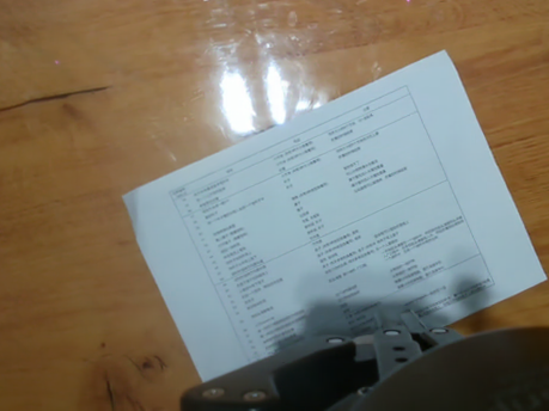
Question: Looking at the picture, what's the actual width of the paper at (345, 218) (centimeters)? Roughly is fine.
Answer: 18

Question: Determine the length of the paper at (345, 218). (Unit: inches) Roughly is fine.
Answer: 12

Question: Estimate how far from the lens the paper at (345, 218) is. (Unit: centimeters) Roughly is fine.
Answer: 45

